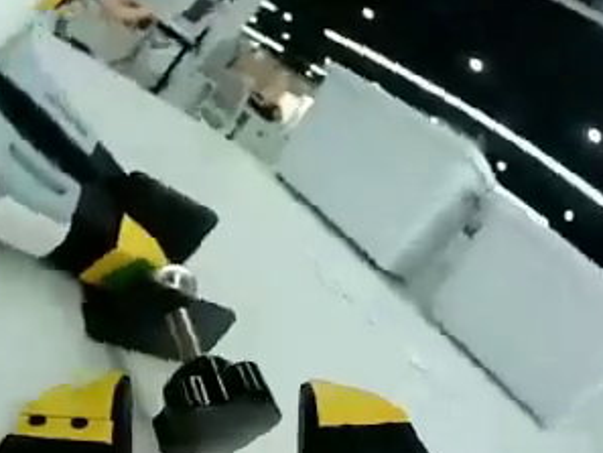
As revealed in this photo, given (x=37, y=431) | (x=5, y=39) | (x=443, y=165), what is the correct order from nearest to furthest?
(x=37, y=431)
(x=5, y=39)
(x=443, y=165)

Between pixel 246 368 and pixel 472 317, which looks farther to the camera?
pixel 472 317

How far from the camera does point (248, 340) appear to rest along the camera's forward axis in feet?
0.760

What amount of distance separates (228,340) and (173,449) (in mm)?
108

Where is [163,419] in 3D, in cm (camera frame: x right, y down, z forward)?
(-3.6, 5.6, 10.8)

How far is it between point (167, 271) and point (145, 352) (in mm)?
33

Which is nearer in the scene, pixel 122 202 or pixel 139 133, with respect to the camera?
pixel 122 202

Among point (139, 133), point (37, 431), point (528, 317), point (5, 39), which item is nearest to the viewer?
point (37, 431)

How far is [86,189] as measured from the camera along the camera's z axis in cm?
14.8

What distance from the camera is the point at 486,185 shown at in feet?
2.498

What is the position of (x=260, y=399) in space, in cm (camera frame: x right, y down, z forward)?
(-1.0, 4.9, 11.5)

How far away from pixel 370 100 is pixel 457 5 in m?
3.614

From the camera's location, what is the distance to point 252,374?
12.0cm

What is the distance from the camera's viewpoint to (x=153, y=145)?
17.02 inches

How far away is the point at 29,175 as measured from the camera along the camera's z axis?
0.396ft

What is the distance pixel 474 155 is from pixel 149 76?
6.295 ft

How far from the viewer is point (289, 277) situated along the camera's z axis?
1.268 feet

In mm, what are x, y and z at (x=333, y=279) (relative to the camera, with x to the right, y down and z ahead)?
(39, 62, 497)

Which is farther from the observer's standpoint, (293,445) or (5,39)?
(293,445)

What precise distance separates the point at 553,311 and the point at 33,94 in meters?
0.716

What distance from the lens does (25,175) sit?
0.119m

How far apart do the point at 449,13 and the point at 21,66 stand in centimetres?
450.2

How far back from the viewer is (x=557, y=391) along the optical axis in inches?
22.53
